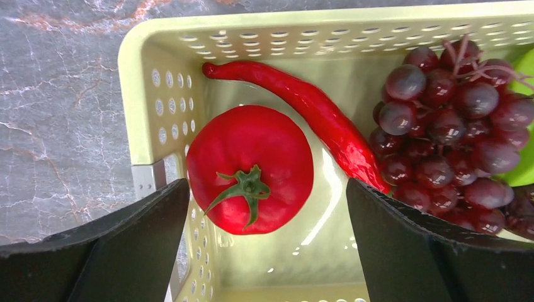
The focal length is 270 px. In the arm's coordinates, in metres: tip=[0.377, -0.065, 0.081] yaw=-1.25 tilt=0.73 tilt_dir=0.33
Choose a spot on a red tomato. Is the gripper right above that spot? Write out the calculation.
Red tomato: pixel (249, 148)
Where the gripper would land: (267, 185)
Error right in the picture ≈ -0.010 m
Error up in the picture ≈ 0.021 m
Picture right, in the arm's axes = (cos(yaw), sin(yaw)) = (cos(-1.25), sin(-1.25)) = (0.315, -0.949)
Picture up, in the arm's axes = (-sin(yaw), cos(yaw)) = (0.949, 0.315)
Move = error right · picture right + error up · picture up = -0.010 · (0.315, -0.949) + 0.021 · (0.949, 0.315) = (0.017, 0.016) m
Goal = tip + move = (0.377, -0.065) + (0.017, 0.016) = (0.394, -0.049) m
Length of the move = √(0.017² + 0.016²) = 0.023 m
Lined up (within 0.02 m)? 0.023 ≥ 0.02, so no
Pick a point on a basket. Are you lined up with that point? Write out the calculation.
Basket: pixel (338, 47)
Where the gripper would land: (267, 185)
Error right in the picture ≈ 0.043 m
Error up in the picture ≈ 0.078 m
Picture right, in the arm's axes = (cos(yaw), sin(yaw)) = (cos(-1.25), sin(-1.25)) = (0.315, -0.949)
Picture up, in the arm's axes = (-sin(yaw), cos(yaw)) = (0.949, 0.315)
Move = error right · picture right + error up · picture up = 0.043 · (0.315, -0.949) + 0.078 · (0.949, 0.315) = (0.088, -0.016) m
Goal = tip + move = (0.377, -0.065) + (0.088, -0.016) = (0.465, -0.081) m
Length of the move = √(0.088² + (-0.016)²) = 0.089 m
Lined up (within 0.02 m)? 0.089 ≥ 0.02, so no
